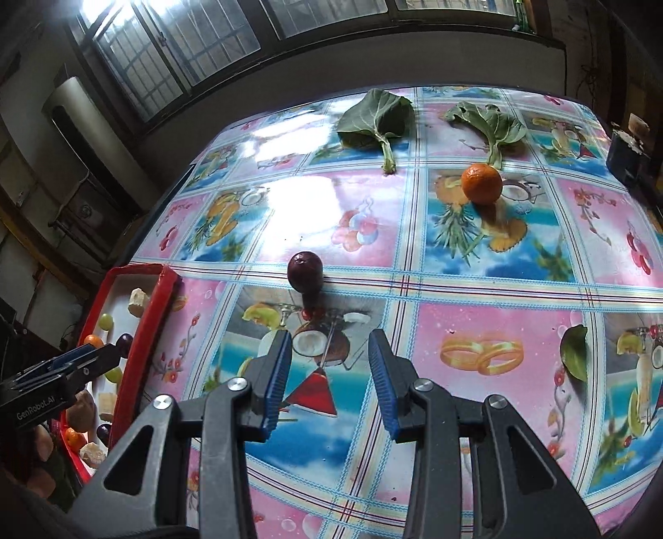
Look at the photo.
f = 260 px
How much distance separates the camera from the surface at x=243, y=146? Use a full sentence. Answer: The surface at x=243, y=146 is at a depth of 0.408 meters.
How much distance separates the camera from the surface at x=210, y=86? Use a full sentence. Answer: The surface at x=210, y=86 is at a depth of 1.067 meters.
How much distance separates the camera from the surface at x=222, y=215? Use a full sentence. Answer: The surface at x=222, y=215 is at a depth of 0.300 meters.
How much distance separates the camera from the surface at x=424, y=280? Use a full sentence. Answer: The surface at x=424, y=280 is at a depth of 0.164 meters.
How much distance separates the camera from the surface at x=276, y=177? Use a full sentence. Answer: The surface at x=276, y=177 is at a depth of 0.304 meters.
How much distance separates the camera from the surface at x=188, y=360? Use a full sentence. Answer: The surface at x=188, y=360 is at a depth of 0.191 meters.
